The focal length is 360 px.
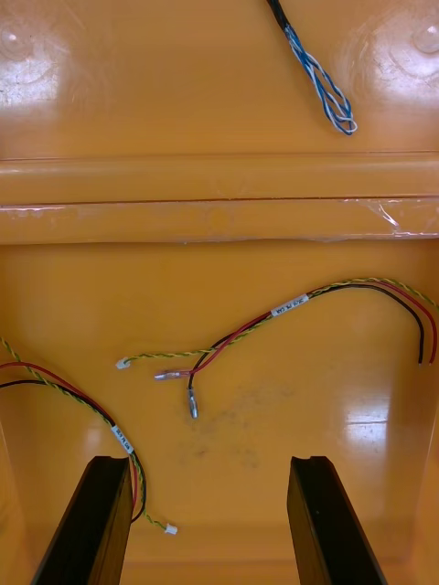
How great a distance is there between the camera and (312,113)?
0.187m

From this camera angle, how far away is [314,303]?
220 millimetres

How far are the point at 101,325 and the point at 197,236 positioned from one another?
10.9 cm

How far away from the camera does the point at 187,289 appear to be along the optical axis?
0.708 feet

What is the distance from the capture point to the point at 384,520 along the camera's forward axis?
0.276m

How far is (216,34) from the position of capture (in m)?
0.176

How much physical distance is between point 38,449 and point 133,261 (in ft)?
0.504

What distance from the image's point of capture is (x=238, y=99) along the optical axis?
0.185 meters

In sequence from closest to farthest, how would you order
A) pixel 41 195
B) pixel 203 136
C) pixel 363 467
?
pixel 41 195
pixel 203 136
pixel 363 467

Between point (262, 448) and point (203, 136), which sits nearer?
point (203, 136)

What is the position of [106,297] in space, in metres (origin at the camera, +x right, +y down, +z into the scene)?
(-0.063, 0.003, 0.217)

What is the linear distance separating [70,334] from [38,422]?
7.2cm

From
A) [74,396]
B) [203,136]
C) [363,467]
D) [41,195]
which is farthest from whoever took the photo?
[363,467]

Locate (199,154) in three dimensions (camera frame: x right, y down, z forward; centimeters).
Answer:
(-0.6, -7.4, 19.3)

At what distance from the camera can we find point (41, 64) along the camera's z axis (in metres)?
0.179

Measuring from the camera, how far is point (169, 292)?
8.51 inches

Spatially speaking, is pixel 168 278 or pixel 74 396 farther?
pixel 74 396

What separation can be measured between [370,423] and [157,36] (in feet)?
0.875

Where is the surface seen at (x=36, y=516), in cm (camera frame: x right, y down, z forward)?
(-13.3, 17.0, 27.0)

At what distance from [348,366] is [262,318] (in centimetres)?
6.8

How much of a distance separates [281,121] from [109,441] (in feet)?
0.750

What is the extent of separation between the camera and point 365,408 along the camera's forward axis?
0.800 feet

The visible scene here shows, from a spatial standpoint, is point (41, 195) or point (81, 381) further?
point (81, 381)
